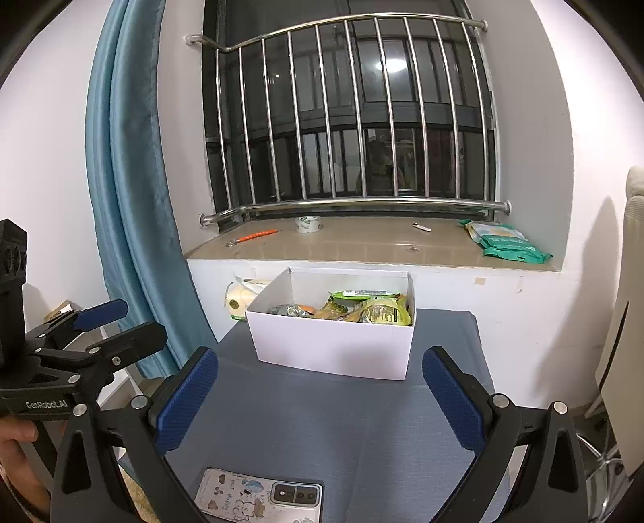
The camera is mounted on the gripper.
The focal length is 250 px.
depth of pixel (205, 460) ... 258 mm.
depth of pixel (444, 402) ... 83 mm.
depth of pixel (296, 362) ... 433 mm.
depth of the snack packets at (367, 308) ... 442 mm.
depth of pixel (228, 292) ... 591 mm.
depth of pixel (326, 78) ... 795 mm.
